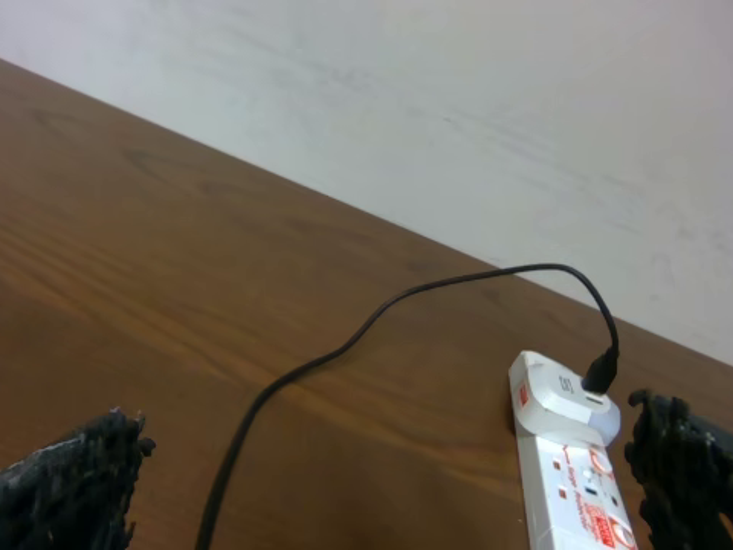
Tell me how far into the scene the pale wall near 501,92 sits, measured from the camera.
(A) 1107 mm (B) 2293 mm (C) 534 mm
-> (C)
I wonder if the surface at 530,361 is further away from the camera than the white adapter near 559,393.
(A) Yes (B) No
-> (A)
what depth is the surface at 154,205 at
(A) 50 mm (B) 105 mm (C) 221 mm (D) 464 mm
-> (D)
